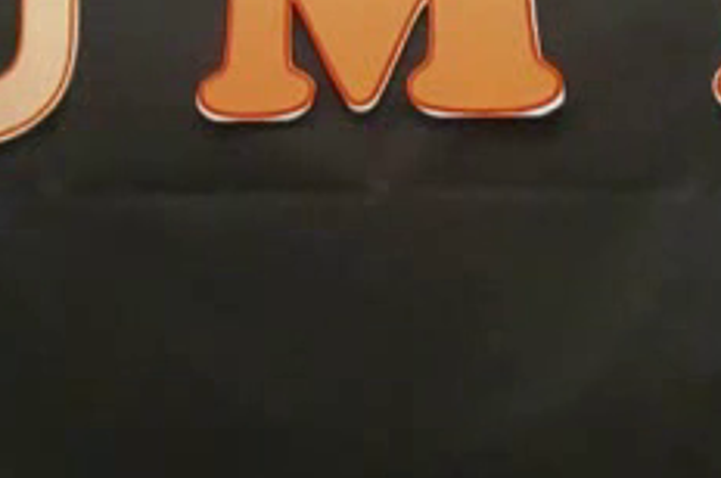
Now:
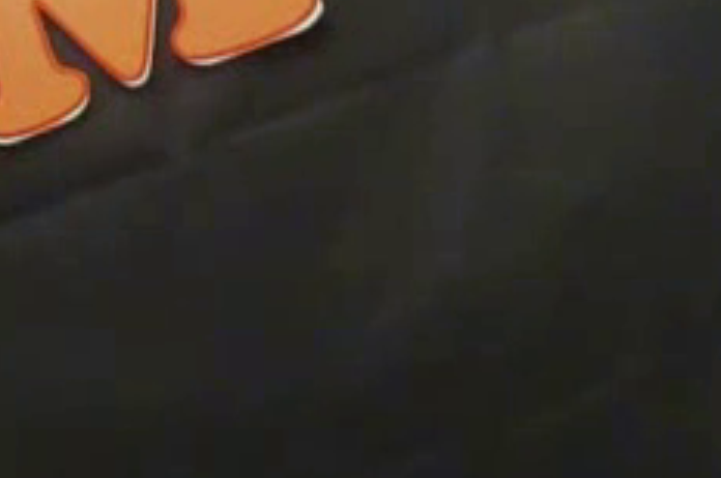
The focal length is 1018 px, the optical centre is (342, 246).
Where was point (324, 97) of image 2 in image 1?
[530, 185]
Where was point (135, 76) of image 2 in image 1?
[361, 101]
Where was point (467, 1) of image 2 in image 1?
[697, 141]
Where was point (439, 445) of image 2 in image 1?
out of view
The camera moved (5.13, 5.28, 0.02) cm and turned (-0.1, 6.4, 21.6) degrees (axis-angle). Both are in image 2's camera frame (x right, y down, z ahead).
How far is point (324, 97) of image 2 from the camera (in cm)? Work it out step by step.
Match in image 1: (530, 185)
Lens distortion: too large to triangulate
Depth by eye ≈ 97.5 cm
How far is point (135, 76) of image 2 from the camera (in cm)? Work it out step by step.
Match in image 1: (361, 101)
Lens distortion: too large to triangulate
Depth by eye ≈ 97.4 cm
